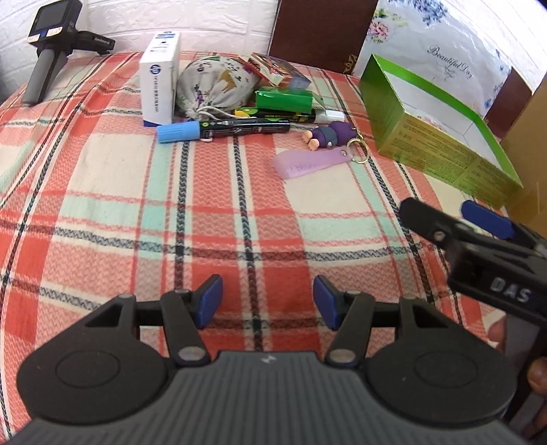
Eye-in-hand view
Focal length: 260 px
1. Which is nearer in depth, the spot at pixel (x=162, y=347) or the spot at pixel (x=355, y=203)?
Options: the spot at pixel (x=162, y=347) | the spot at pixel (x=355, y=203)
the spot at pixel (x=162, y=347)
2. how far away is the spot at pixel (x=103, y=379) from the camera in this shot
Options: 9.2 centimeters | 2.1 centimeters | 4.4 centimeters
4.4 centimeters
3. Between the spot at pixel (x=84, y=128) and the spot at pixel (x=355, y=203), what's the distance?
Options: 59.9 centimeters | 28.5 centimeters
28.5 centimeters
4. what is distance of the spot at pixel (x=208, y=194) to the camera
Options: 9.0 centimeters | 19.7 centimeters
19.7 centimeters
